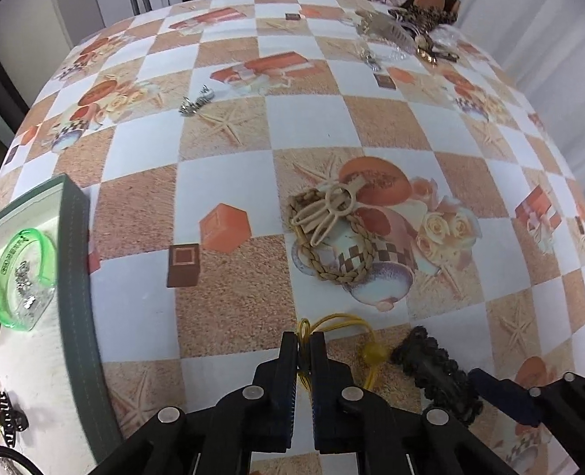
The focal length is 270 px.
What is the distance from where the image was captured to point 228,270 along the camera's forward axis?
0.149 m

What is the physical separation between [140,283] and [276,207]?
0.312 ft

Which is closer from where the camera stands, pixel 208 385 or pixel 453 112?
pixel 208 385

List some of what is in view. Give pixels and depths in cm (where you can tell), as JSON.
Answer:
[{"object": "beige clip", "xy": [341, 189], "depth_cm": 16.4}, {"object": "grey jewelry tray", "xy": [77, 304], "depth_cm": 11.7}, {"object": "yellow cord bracelet", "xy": [346, 321]}, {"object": "black hair tie", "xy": [430, 365]}, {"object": "green bangle", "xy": [24, 278]}]

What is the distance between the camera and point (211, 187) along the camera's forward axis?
16.9 centimetres

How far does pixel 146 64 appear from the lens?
8.99 inches

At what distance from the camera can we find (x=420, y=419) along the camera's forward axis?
0.059m

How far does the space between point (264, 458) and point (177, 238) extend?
136 mm

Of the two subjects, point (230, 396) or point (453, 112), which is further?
point (453, 112)

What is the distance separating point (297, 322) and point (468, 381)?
0.114 meters

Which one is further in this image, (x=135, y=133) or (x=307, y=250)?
(x=135, y=133)

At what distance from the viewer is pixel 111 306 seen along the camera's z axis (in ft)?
0.442

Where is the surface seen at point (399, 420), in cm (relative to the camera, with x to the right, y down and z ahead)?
(3.1, 5.3, 6.2)

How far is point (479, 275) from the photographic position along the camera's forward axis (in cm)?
16.0

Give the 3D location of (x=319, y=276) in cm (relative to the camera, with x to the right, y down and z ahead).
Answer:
(1.5, 2.2, 15.1)

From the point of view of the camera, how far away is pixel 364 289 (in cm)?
15.0

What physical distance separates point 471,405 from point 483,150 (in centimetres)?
23.0

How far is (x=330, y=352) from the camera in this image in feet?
0.443
